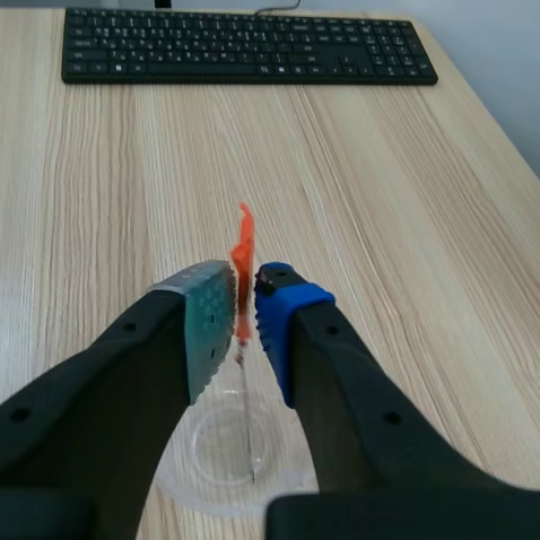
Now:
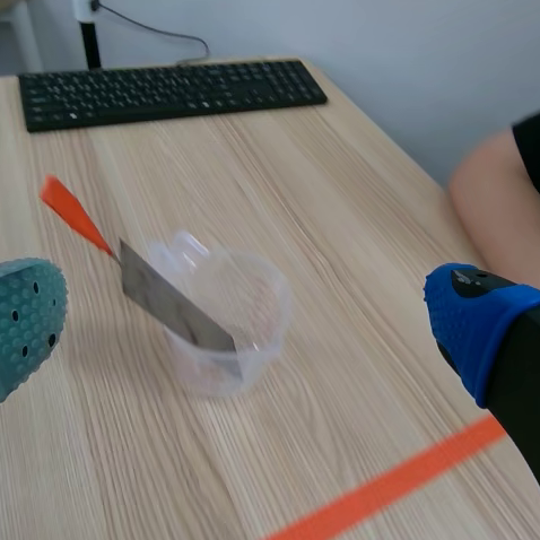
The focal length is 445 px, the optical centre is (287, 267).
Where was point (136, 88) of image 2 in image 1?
[200, 39]
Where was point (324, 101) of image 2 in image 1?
[434, 81]
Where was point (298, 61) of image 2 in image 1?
[409, 24]
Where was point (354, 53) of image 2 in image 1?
[483, 20]
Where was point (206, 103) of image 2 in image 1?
[282, 68]
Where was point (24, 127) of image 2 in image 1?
[60, 75]
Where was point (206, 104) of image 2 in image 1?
[282, 69]
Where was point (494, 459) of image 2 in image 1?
out of view
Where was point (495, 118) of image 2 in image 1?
out of view
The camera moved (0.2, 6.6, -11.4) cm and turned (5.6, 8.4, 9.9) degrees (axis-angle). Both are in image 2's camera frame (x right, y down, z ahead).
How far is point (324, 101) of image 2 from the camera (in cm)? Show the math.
Same point in image 1: (434, 81)
Lens distortion: small
Without the rotation = (434, 81) rotated by (-5.6, -8.4, -9.9) degrees = (333, 120)
Shift in y = 120 − 101 = 19 px
Pixels from centre = 120 − 267 = -147 px
Depth = (focal length × move down − pixels from centre × move ahead) / shift = (445 × 6.6 − (-147) × (-11.4)) / 19 = (2937 − 1675.8) / 19 = 1261.2 / 19 = 66.4 cm
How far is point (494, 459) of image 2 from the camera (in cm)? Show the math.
Same point in image 1: out of view, so can't triangulate
Estimated depth ≈ 34.6 cm
